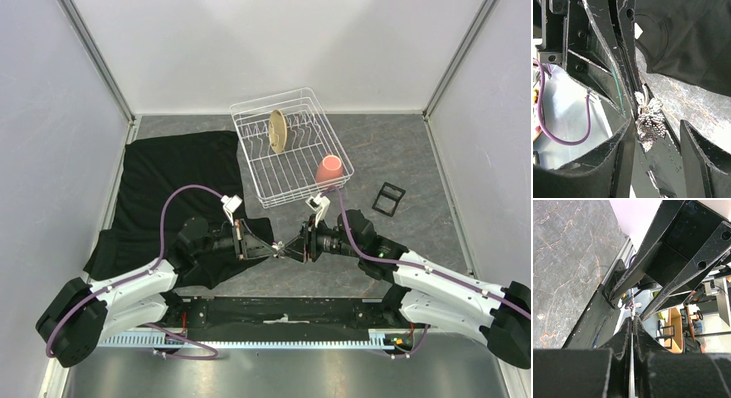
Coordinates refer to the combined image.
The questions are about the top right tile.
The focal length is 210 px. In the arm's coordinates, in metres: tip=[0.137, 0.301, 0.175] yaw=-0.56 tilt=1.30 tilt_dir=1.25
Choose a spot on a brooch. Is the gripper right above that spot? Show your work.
Brooch: pixel (649, 119)
Where the gripper would land: (657, 125)
Error right in the picture: about -0.002 m
Error up in the picture: about 0.003 m
Picture right, in the arm's axes = (cos(yaw), sin(yaw)) = (cos(-0.56), sin(-0.56)) = (0.847, -0.531)
Picture up, in the arm's axes = (-sin(yaw), cos(yaw)) = (0.531, 0.847)
Move = error right * picture right + error up * picture up = -0.002 * (0.847, -0.531) + 0.003 * (0.531, 0.847) = (0.000, 0.004) m
New position = tip + move = (0.137, 0.301) + (0.000, 0.004) = (0.137, 0.305) m
Distance to move = sqrt(0.000^2 + 0.004^2) = 0.004 m
Lined up (within 0.02 m)? 0.004 < 0.02, so yes
